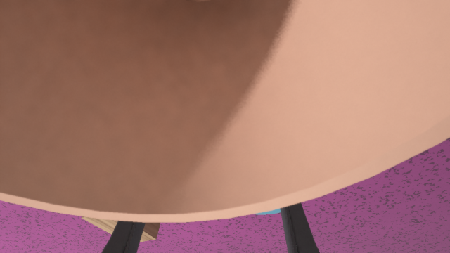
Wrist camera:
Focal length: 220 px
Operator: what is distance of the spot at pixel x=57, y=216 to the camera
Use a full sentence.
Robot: The spot at pixel x=57, y=216 appears at a camera distance of 9.6 inches.
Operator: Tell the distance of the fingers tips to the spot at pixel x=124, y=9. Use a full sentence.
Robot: Measured from the fingertips, the spot at pixel x=124, y=9 is 3.6 inches away.
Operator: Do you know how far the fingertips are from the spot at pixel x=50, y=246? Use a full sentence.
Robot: Measured from the fingertips, the spot at pixel x=50, y=246 is 13.0 inches away.
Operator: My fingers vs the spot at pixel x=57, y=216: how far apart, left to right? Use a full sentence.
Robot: I need to move sideways to line up with the spot at pixel x=57, y=216, and the move is 7.1 inches to the left.
